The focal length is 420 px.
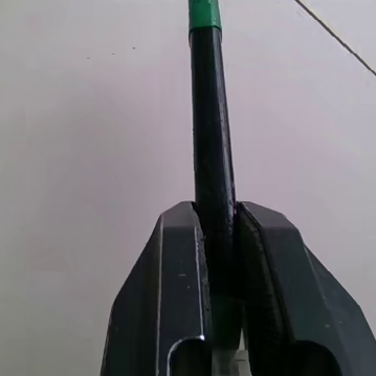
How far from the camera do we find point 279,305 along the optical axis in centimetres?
6.3

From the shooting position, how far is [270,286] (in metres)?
0.067

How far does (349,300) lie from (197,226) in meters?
0.027

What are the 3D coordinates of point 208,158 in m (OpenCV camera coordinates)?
(0.005, -0.006, 0.092)

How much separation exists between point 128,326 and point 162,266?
1.1cm

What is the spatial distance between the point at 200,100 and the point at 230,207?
0.086ft

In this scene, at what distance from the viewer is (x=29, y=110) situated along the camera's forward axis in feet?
0.471

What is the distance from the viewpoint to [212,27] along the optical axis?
10.2 cm

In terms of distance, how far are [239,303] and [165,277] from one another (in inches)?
0.95

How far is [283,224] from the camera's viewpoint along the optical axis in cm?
7.8

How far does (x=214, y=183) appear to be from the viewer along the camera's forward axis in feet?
0.297

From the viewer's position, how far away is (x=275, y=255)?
0.230 ft

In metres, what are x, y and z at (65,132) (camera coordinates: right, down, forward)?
(-0.043, -0.019, 0.142)

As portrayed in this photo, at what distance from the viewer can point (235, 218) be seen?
0.294ft
